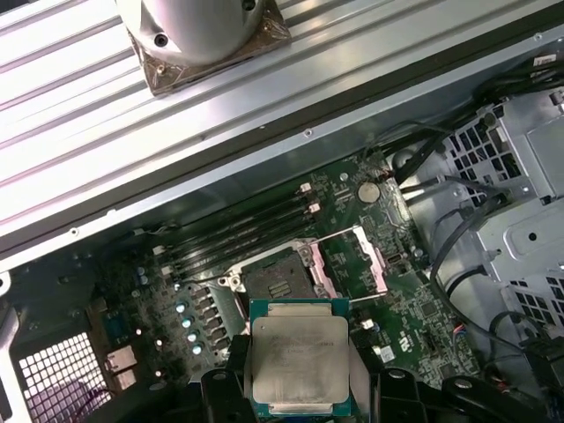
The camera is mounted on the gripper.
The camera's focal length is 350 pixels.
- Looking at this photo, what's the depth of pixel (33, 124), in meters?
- Roughly 0.37 m.
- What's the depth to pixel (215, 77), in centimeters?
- Roughly 37 cm.
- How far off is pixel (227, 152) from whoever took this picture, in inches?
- Roughly 7 in.
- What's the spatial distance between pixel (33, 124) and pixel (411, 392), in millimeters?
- Roughly 429 mm.
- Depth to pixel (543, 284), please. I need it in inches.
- Roughly 11 in.
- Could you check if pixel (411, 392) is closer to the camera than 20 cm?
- Yep.
